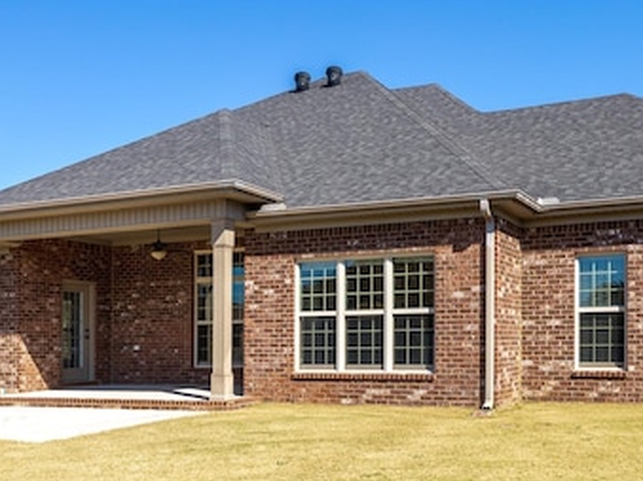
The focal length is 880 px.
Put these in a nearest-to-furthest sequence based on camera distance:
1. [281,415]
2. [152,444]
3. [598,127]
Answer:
[152,444]
[281,415]
[598,127]

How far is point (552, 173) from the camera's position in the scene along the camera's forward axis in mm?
16072

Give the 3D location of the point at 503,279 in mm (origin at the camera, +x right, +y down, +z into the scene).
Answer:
(2988, 637, 14314)

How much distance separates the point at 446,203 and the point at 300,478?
6.53 m

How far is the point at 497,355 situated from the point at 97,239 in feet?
31.0

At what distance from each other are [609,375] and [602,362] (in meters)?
0.30

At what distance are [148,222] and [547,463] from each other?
910 centimetres

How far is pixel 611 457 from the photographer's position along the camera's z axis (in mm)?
8864

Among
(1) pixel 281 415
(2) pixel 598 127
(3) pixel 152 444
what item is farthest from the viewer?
(2) pixel 598 127

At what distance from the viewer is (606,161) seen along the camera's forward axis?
1591 cm

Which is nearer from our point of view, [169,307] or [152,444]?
[152,444]

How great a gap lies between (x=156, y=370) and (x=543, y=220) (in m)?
8.93

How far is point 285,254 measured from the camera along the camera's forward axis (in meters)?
15.5

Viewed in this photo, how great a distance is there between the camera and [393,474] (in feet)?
27.2

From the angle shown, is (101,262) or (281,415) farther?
(101,262)

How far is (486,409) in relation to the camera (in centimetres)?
1339

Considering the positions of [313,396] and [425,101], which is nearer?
[313,396]

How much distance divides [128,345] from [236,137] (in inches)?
210

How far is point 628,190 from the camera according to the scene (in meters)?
14.5

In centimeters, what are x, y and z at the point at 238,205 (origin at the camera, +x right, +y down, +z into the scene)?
(-143, -60, 1525)

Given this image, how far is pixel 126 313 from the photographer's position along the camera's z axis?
63.7ft

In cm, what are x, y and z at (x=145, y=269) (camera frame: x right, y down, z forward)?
(-380, 64, 1924)

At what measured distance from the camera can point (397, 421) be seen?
483 inches
